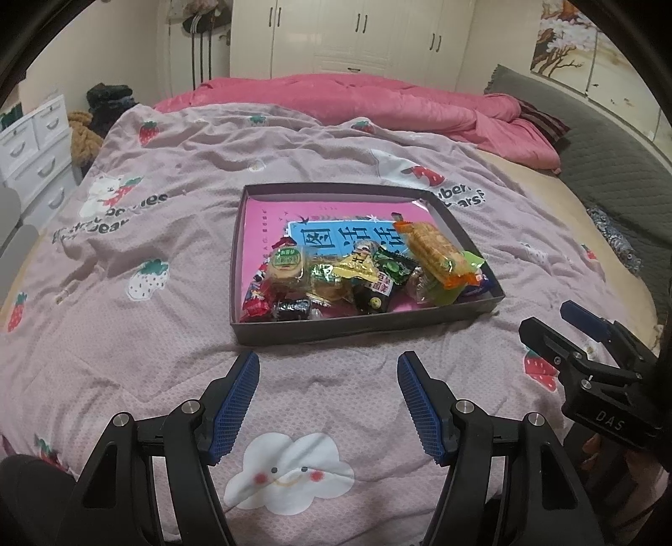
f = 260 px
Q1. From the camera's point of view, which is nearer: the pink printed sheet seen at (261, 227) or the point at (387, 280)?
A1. the point at (387, 280)

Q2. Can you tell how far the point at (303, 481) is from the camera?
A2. 6.1 in

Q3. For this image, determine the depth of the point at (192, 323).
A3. 8.5 in

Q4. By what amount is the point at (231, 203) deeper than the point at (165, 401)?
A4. 6.9 in

